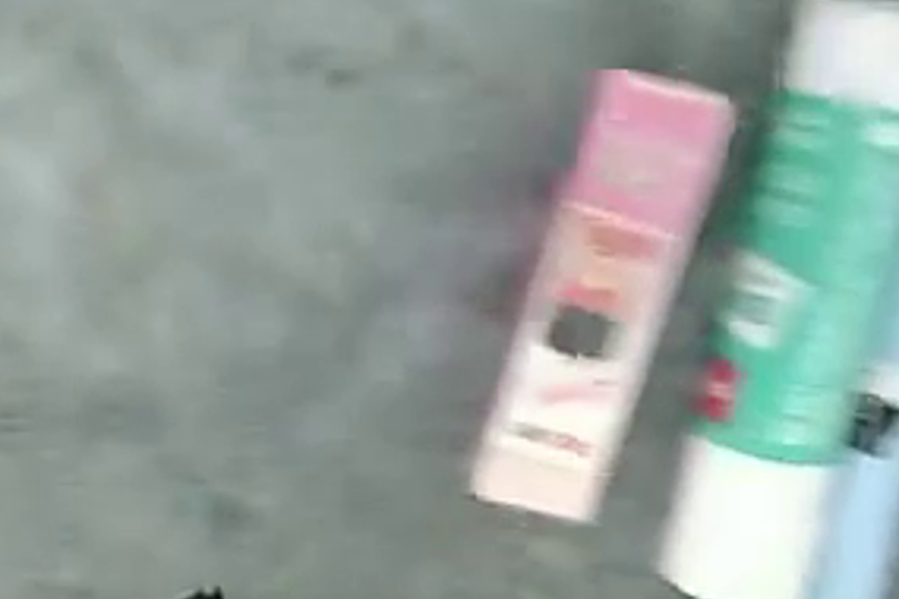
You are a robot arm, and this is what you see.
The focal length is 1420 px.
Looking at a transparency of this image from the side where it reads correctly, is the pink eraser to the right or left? right
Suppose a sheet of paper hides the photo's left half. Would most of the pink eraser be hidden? no
